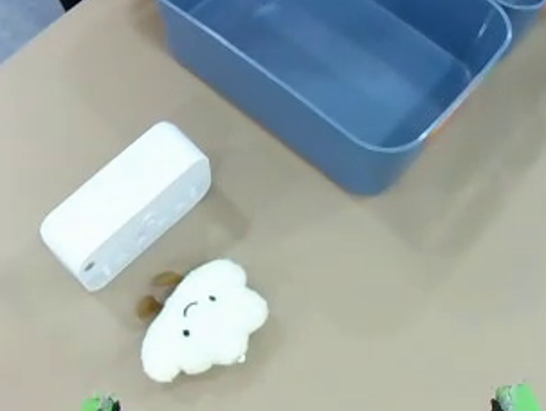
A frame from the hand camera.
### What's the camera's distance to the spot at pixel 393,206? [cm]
55.5 centimetres

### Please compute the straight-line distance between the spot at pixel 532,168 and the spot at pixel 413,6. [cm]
19.3 centimetres

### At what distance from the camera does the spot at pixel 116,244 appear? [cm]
48.1 centimetres

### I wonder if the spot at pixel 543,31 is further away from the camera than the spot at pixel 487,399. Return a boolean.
True

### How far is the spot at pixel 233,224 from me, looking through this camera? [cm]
54.3 centimetres

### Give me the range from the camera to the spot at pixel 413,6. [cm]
60.3 centimetres

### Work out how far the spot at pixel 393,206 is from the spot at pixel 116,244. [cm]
23.5 centimetres

